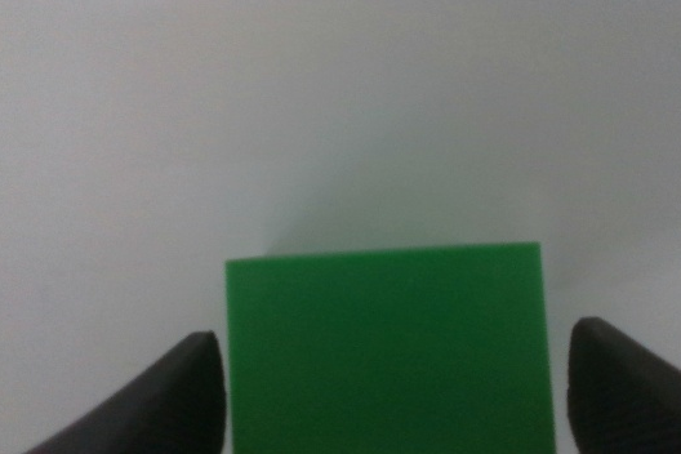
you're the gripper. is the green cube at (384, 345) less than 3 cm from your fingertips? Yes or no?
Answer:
yes
